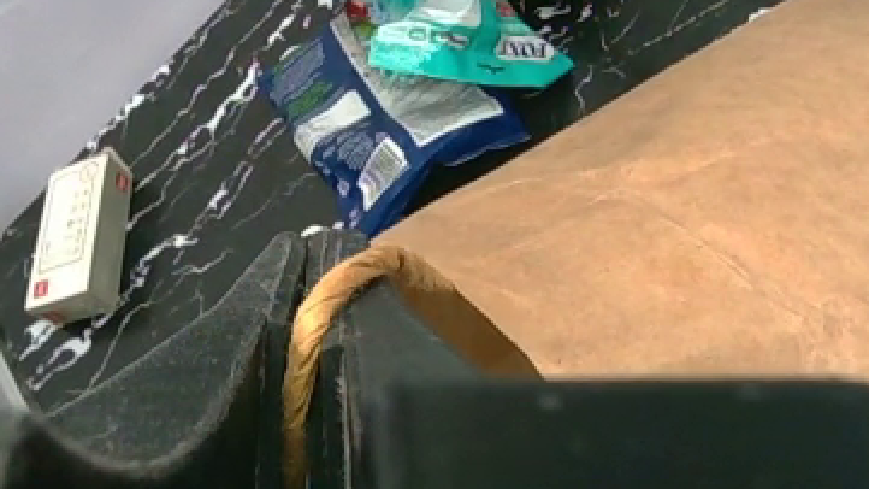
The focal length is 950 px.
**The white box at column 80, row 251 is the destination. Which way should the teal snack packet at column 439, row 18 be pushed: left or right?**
left

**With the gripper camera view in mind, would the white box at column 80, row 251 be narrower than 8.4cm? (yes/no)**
Yes.

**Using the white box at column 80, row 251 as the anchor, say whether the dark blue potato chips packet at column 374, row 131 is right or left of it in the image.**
right

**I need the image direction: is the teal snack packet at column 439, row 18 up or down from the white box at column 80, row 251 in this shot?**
up

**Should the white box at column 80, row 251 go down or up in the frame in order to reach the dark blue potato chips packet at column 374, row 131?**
up

